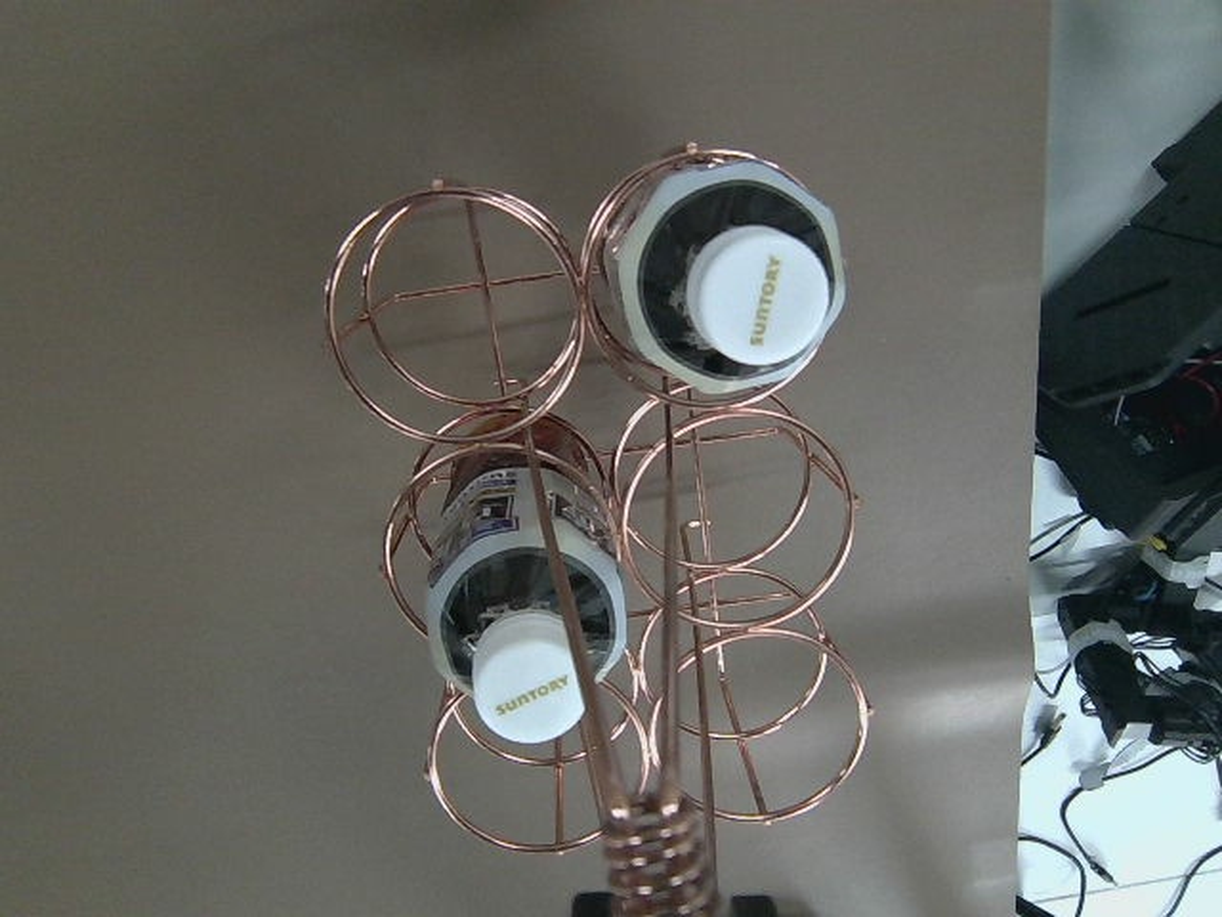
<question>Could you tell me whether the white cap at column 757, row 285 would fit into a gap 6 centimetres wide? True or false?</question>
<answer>true</answer>
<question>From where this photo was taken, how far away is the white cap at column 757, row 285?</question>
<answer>Roughly 9.0 inches.</answer>
